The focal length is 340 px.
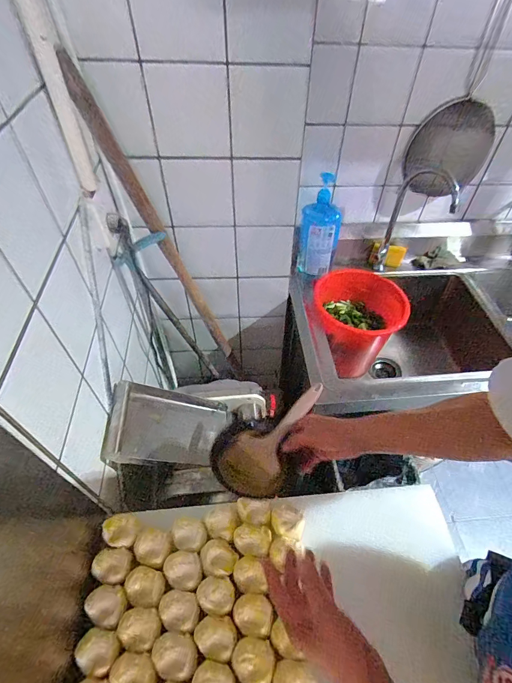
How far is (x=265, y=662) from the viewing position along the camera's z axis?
0.412 m

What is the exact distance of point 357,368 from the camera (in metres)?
1.118

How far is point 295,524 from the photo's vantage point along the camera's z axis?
546 mm

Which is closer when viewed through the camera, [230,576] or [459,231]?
[230,576]

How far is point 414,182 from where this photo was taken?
1050mm

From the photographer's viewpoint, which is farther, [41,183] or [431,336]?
[431,336]

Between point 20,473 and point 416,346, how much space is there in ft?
4.336

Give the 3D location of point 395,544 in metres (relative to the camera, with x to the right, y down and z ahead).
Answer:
(0.243, 0.354, 0.553)

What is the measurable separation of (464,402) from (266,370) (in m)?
0.830

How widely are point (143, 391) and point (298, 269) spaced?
62.7cm

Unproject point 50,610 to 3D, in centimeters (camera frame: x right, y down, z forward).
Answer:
(-30.2, 39.7, 47.8)

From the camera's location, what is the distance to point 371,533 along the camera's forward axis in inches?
22.19

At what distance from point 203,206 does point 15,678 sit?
88.9 cm

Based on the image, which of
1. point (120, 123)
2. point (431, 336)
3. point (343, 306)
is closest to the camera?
point (120, 123)

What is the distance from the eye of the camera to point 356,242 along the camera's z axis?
3.776 feet

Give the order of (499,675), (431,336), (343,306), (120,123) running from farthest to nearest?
(431,336) → (343,306) → (120,123) → (499,675)

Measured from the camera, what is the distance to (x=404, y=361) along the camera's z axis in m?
1.394

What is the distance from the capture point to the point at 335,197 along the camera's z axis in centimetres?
109.2

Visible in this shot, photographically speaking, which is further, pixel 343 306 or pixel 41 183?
pixel 343 306

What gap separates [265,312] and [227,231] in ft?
0.977

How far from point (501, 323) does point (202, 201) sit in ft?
3.960

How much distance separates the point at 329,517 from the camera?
57.7 centimetres

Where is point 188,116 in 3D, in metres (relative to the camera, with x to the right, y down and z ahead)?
(-0.127, -0.424, 0.721)
